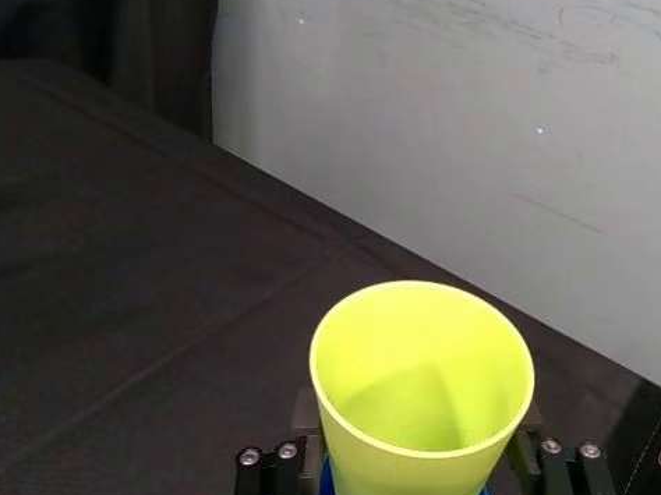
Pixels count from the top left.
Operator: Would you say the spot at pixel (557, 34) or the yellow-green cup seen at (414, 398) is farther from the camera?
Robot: The spot at pixel (557, 34).
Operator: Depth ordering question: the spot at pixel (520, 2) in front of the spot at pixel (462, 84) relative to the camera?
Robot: Yes.
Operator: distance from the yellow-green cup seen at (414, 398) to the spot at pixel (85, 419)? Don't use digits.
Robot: Twenty-two centimetres.
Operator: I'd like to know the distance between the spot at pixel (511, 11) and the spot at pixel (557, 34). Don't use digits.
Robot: Six centimetres.
